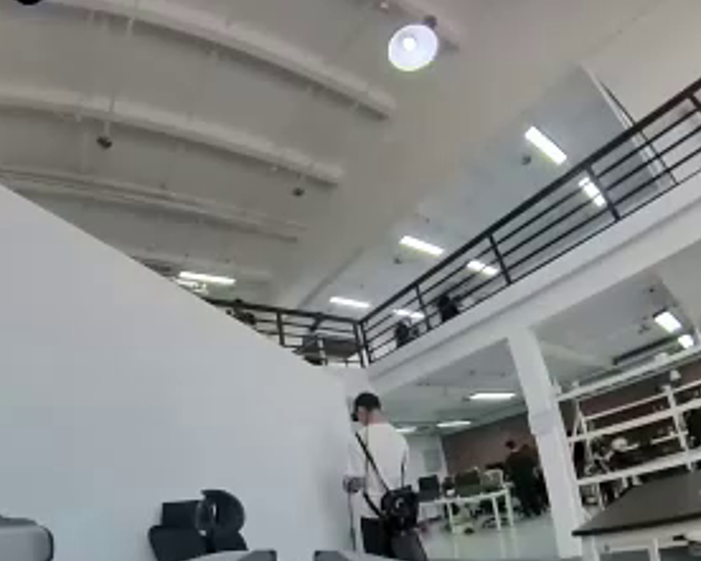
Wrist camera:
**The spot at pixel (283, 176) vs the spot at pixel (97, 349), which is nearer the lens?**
The spot at pixel (97, 349).

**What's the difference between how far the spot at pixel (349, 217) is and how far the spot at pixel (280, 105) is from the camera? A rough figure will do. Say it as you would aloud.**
Four feet.

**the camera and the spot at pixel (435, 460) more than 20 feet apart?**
Yep.

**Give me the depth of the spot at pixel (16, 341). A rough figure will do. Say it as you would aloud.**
Six feet.

